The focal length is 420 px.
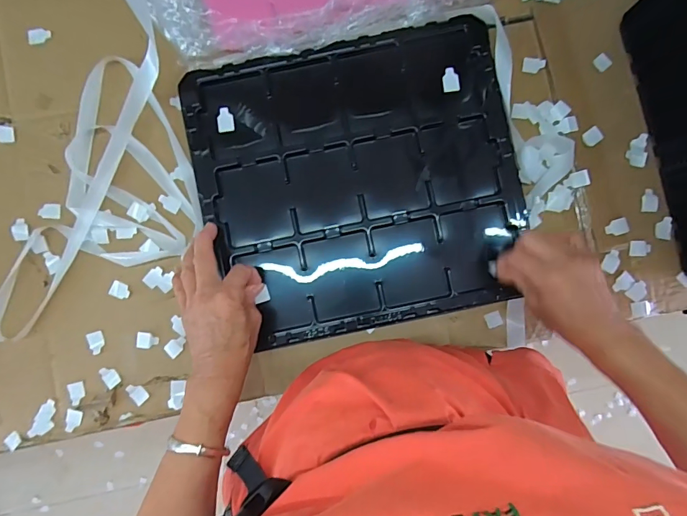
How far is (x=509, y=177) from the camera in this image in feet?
1.590

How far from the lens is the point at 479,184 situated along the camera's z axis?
48.9 cm

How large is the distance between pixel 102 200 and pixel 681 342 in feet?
5.030

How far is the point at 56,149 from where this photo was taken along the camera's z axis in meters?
0.524

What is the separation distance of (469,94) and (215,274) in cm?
36.2

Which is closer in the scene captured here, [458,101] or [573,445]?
[573,445]

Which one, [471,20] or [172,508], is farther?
[471,20]

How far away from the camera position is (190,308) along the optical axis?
426mm

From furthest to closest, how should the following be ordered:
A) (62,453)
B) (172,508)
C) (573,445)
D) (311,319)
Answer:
(62,453) → (311,319) → (172,508) → (573,445)

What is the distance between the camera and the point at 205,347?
408 millimetres

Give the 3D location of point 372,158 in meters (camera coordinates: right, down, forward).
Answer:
(0.034, -0.118, 0.494)

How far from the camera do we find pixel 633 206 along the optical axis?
0.499 m

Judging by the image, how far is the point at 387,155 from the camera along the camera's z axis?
1.621 feet

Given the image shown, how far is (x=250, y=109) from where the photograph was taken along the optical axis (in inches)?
19.86

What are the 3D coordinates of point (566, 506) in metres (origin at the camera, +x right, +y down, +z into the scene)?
(0.084, 0.093, 0.155)

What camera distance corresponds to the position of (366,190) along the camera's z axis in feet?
1.623

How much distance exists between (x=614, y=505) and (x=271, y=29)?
536 millimetres

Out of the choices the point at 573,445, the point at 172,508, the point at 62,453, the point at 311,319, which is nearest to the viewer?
the point at 573,445

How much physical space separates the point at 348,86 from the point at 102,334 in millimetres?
423

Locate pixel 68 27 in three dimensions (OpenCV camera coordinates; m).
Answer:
(-0.353, -0.296, 0.539)

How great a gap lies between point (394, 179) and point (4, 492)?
156.6 centimetres

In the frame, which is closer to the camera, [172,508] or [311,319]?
[172,508]

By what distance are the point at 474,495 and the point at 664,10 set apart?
0.553 meters
